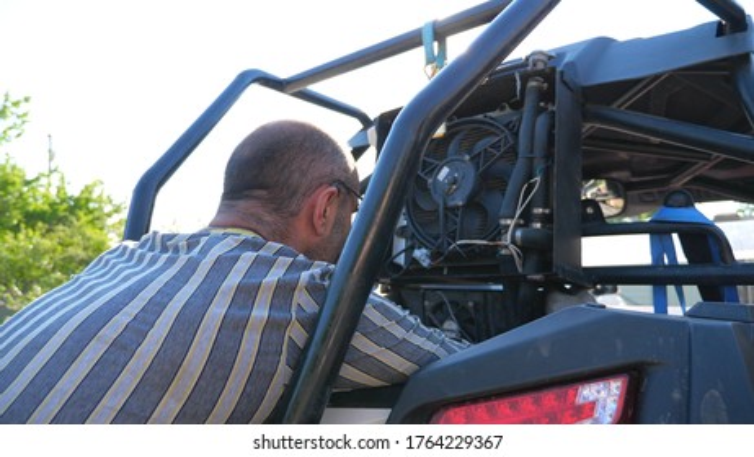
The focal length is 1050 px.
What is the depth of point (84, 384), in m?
1.255
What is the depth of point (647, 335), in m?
1.098
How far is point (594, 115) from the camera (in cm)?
173.6
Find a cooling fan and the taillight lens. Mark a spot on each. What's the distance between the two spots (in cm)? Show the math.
Cooling fan: at (462, 183), depth: about 182.5 cm
Taillight lens: at (545, 405), depth: about 113.7 cm
Offset across the image: about 27.2 cm
Depth offset = 182.5 - 113.7 = 68.8 cm
Straight-line distance = sqrt(offset across the image^2 + depth offset^2) = sqrt(27.2^2 + 68.8^2) = 74.0 cm
